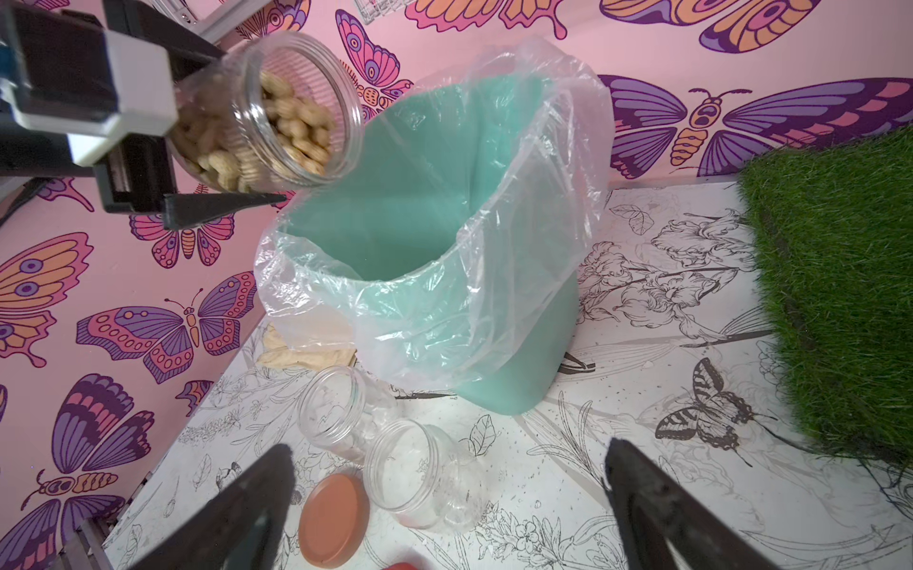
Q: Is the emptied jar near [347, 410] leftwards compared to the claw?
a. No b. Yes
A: b
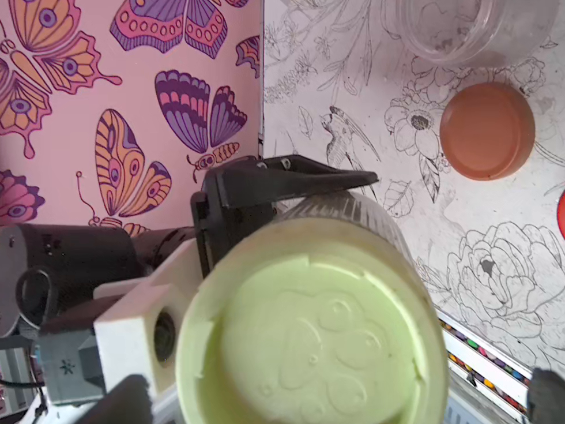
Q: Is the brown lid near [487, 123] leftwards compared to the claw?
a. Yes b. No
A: b
